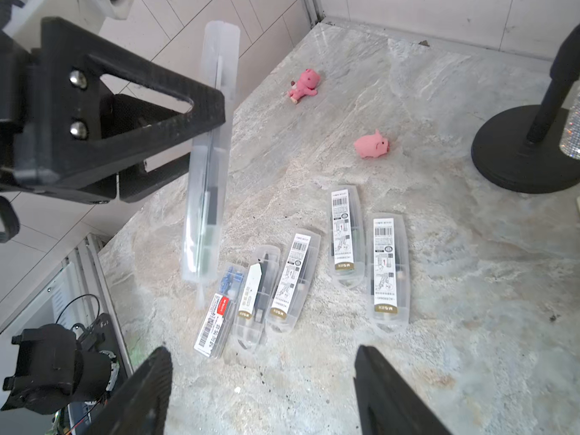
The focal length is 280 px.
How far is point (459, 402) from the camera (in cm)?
27.6
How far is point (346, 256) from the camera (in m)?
0.376
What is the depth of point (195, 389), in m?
0.397
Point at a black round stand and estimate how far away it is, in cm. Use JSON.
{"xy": [523, 166], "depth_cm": 32.8}
